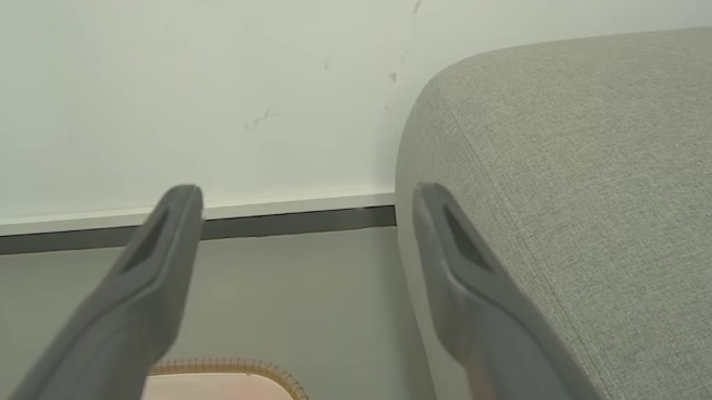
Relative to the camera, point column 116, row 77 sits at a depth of seventy centimetres.
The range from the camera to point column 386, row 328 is seventy centimetres.
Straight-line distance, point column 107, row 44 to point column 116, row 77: five centimetres.
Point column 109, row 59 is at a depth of sixty-nine centimetres.
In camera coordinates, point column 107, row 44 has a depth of sixty-eight centimetres.
